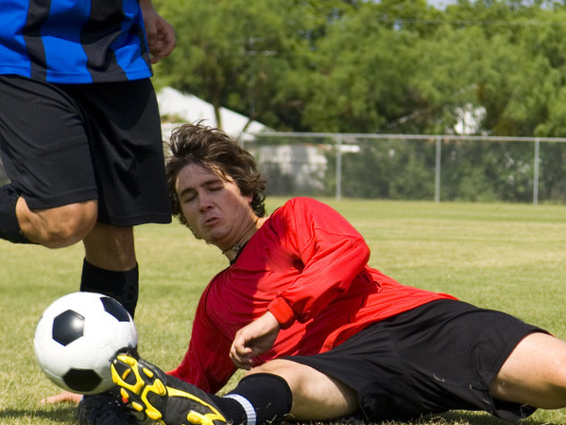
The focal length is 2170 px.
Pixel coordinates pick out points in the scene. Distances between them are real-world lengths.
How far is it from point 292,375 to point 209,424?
607mm

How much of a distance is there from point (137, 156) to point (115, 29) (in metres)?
0.44

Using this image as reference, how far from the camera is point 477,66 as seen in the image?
79.4 m

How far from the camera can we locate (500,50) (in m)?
79.1

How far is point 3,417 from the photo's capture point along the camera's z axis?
7.64 m

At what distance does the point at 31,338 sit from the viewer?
11990 millimetres

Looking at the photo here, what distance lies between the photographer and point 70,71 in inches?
277

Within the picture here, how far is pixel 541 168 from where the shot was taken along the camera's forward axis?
5979 centimetres

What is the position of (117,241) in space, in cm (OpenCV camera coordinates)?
(-60, 11, 782)

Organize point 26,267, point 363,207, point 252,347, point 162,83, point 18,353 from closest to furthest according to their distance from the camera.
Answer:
point 252,347, point 18,353, point 26,267, point 363,207, point 162,83

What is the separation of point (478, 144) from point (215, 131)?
174ft

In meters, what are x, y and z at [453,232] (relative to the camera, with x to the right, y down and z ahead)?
(2.55, 0.30, 32.54)

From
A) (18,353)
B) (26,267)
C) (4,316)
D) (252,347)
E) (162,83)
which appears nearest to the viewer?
(252,347)

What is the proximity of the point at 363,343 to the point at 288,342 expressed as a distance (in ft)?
1.37

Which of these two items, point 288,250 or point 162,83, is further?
point 162,83

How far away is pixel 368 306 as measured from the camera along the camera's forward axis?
24.4 ft

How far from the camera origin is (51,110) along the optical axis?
6.99 metres

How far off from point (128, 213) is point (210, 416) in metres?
1.38

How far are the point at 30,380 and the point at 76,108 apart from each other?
8.43ft

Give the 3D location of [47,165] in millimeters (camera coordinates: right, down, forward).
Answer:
(-755, -152, 6956)

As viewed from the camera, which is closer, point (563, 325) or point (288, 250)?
point (288, 250)

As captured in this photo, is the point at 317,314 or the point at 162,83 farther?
the point at 162,83

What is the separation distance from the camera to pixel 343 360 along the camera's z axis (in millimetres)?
7075
